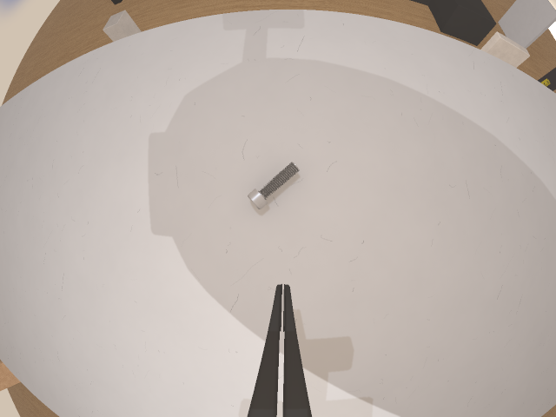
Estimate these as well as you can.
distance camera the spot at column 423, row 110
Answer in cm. The spot at column 423, row 110 sits about 23.4 cm away.
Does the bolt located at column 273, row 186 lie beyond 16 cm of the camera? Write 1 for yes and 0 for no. 1
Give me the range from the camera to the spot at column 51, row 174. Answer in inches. About 10.3 in.
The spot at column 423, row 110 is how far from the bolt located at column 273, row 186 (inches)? I get 8.1 in.
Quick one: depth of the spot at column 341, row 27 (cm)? About 25.2 cm.
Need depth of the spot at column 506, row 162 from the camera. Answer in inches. Roughly 8.6 in from the viewpoint.
